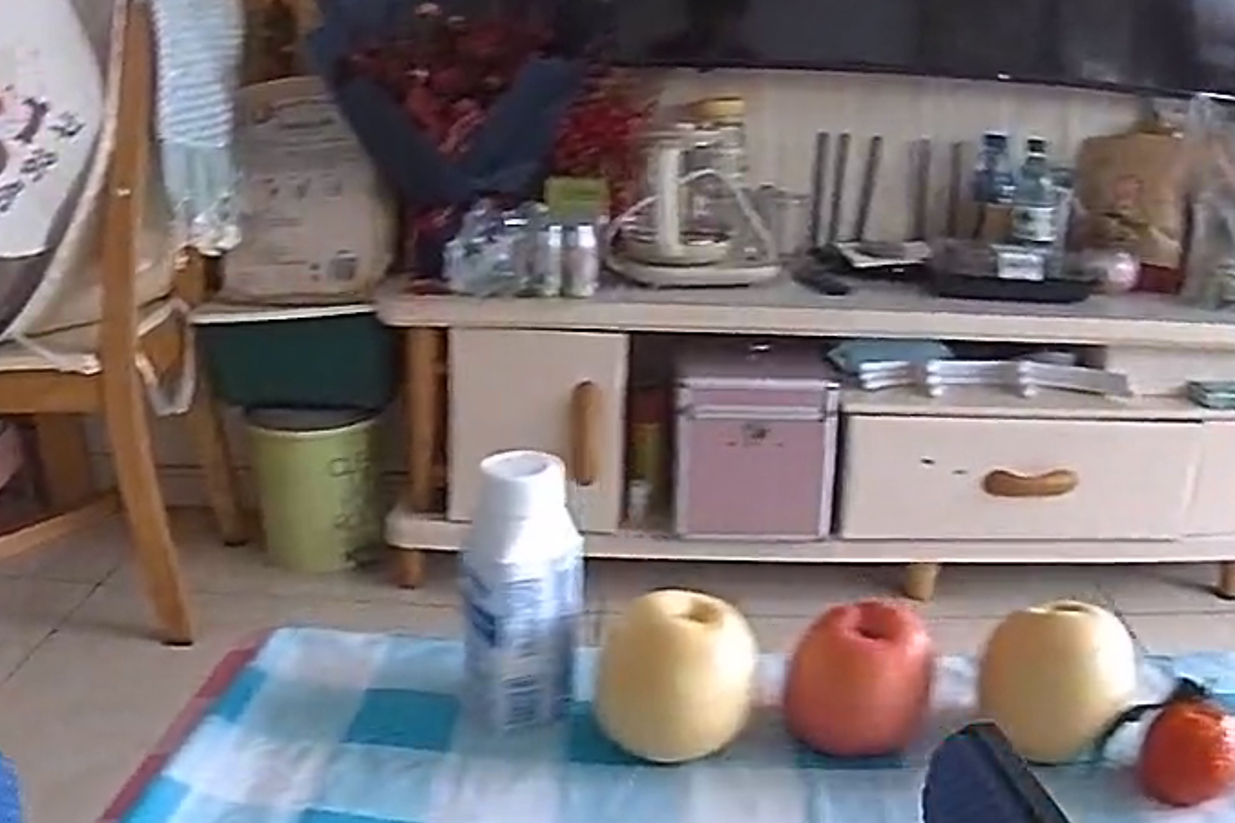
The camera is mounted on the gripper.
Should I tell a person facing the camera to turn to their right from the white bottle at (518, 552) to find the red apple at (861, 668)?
no
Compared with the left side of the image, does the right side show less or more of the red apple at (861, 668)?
more
